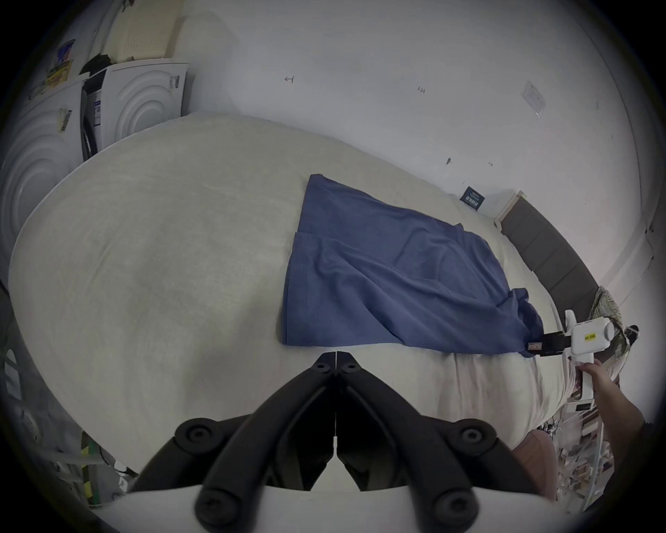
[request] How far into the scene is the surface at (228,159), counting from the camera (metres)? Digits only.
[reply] 0.363
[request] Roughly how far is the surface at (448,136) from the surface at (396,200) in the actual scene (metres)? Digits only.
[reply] 0.774
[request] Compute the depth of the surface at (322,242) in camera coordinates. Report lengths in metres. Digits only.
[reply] 0.287
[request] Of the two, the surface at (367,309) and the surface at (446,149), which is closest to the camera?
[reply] surface at (367,309)
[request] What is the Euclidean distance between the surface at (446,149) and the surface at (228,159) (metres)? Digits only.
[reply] 1.100
